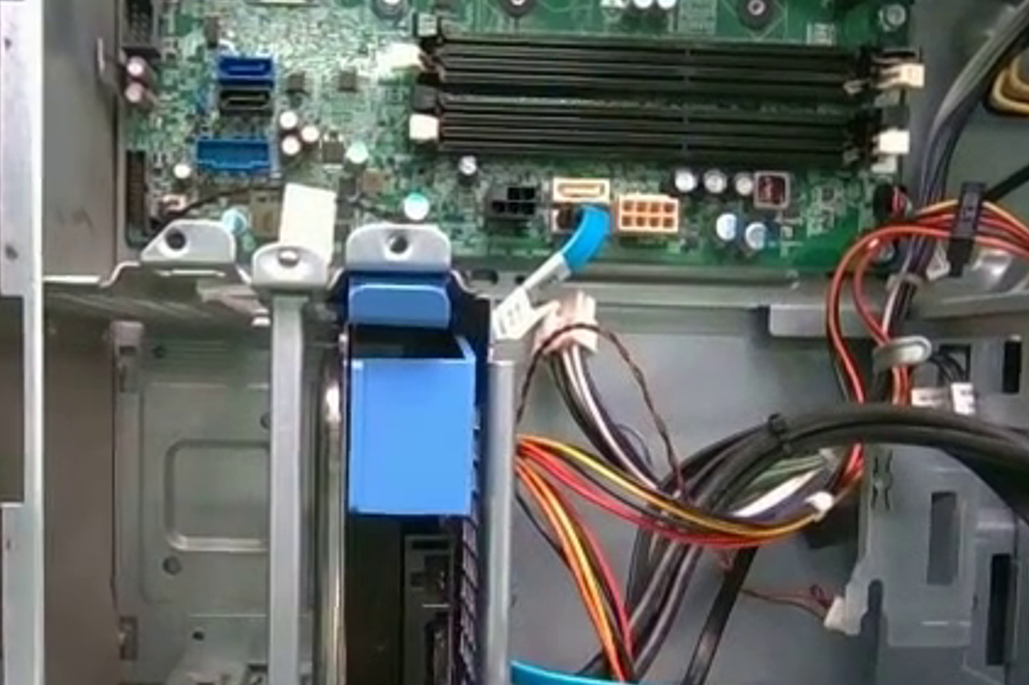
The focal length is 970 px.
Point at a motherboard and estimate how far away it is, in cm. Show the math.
Location: (486, 32)
Edges: (124, 29), (909, 53)
Span in pixels = √((909 − 124)² + (53 − 29)²) = 785 px
Real span ≈ 23.7 cm
Distance from the camera = focal length × real span ÷ span in pixels = 970 × 23.7 ÷ 785 = 29.3 cm
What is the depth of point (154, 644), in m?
0.315
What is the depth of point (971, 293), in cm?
27.2
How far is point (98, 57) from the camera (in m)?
0.267
